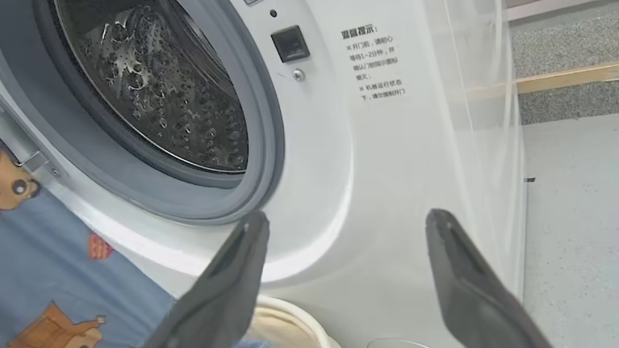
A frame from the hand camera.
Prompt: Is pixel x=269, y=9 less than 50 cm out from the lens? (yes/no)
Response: Yes

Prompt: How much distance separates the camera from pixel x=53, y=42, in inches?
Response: About 19 in

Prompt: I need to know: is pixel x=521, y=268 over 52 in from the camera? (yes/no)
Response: No

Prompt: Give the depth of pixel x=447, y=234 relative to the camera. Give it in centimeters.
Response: About 9 cm

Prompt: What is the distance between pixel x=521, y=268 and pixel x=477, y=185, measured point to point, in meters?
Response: About 0.35 m

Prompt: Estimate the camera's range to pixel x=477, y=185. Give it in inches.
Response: About 12 in

